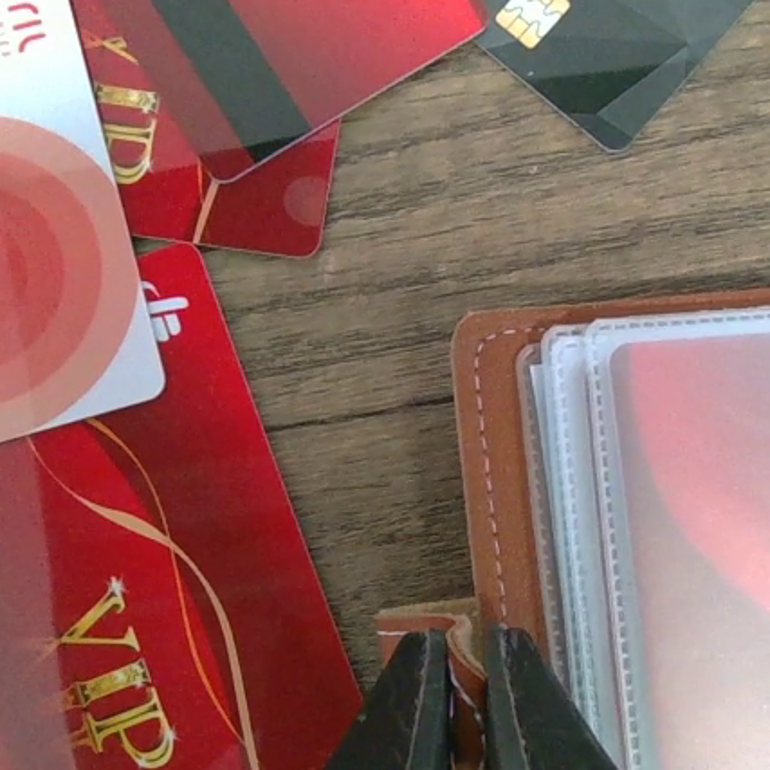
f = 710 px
Claim one: the black card near <606, 47> sits left of the red card near <128, 653>. Claim two: the black card near <606, 47> sits right of the red card near <128, 653>. Which claim is true, the first claim or the second claim?
=> the second claim
To tow the black card near <606, 47> over to the red card near <128, 653>, which way should the robot drag it, left or right?
=> left
